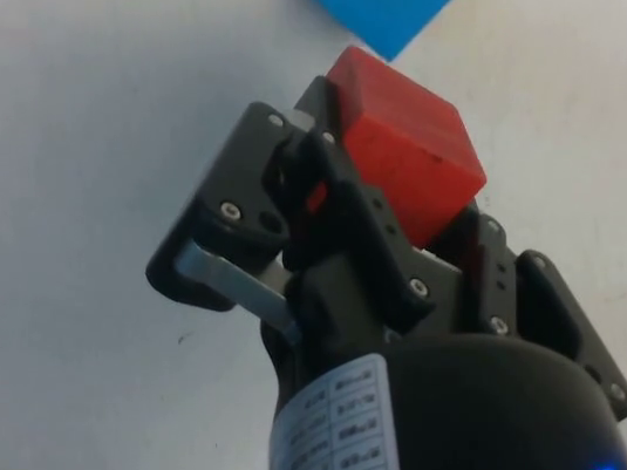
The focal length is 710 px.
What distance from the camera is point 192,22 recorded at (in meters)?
0.362

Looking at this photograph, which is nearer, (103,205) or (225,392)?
(103,205)

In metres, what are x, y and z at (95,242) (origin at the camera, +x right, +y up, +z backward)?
(-0.136, -0.004, -0.443)

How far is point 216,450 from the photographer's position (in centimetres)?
57.5

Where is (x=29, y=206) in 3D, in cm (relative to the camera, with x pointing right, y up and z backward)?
(-17.0, 1.7, -42.4)

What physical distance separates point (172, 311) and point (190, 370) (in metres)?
0.060

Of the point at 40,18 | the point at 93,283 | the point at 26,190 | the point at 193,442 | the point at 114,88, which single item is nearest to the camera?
the point at 40,18

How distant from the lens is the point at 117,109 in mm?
389

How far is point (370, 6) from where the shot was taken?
31.2 cm

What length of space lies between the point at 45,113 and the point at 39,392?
0.769 ft

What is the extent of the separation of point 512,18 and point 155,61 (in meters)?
0.185

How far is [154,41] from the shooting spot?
1.204ft

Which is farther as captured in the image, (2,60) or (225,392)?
(225,392)

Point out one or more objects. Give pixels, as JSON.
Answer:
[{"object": "red cube", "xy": [408, 161]}]

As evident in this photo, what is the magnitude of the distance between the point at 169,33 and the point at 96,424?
32.4cm

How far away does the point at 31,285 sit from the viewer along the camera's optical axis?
46.1 centimetres

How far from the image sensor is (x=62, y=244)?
443 mm

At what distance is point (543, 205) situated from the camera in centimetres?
44.4
